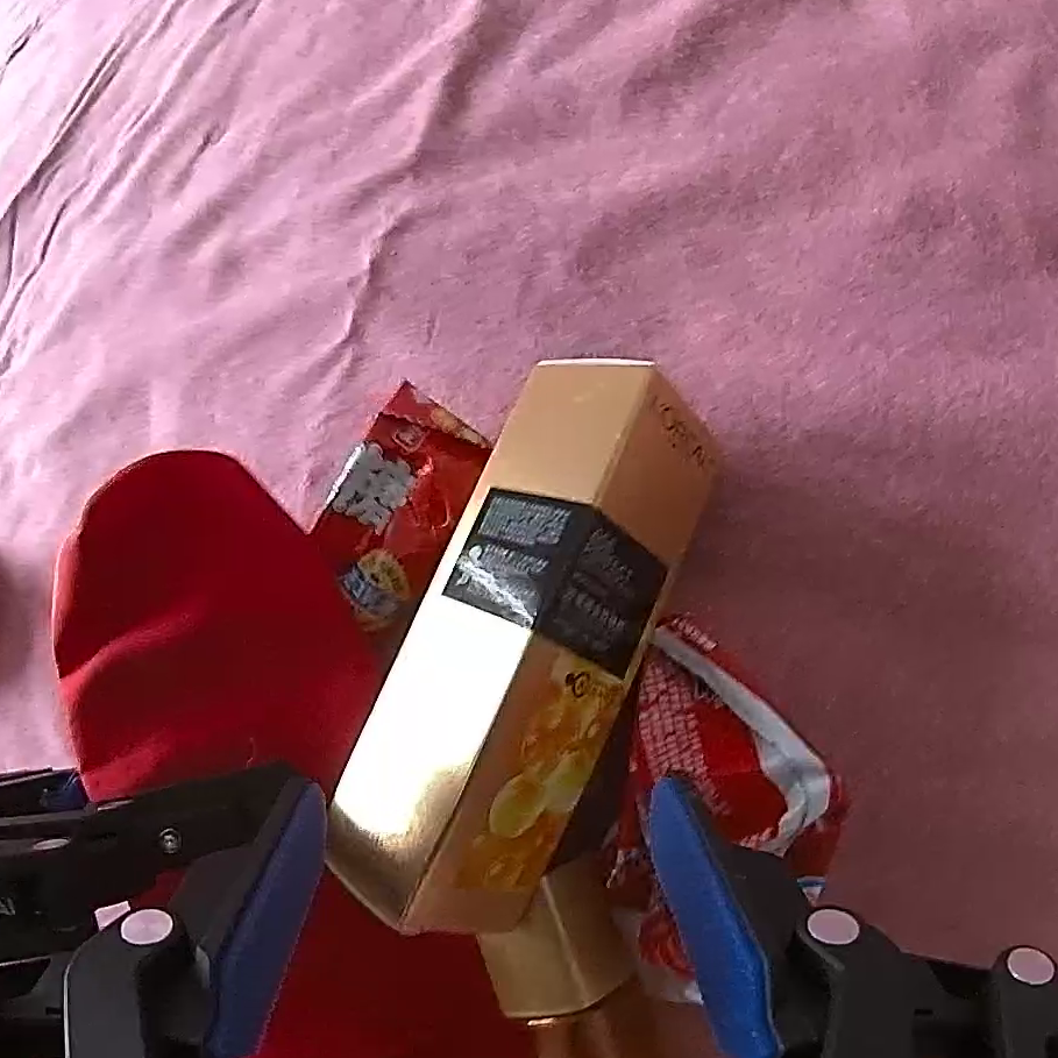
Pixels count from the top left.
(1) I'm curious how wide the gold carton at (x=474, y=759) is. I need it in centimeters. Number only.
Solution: 4.8
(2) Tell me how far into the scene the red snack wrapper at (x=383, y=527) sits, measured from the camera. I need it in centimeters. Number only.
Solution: 18.4
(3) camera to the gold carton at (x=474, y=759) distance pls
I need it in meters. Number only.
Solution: 0.132
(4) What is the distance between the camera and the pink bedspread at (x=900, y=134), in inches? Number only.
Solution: 6.0
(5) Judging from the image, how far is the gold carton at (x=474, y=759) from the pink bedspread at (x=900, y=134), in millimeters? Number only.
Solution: 215
